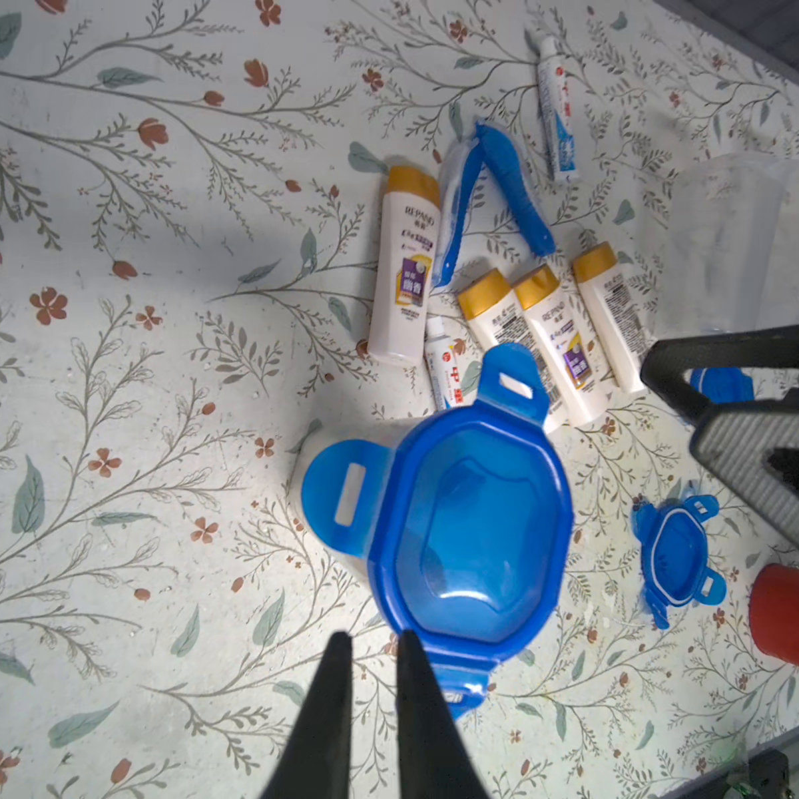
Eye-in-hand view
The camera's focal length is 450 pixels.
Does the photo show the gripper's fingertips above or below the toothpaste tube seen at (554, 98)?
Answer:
Below
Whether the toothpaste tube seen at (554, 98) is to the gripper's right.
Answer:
Yes
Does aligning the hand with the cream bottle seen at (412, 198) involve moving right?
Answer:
Yes
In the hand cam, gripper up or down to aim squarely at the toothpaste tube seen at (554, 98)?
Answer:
Up
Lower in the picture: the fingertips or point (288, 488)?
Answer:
The fingertips
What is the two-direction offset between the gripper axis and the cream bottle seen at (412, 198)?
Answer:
2.9 cm right, 6.7 cm up
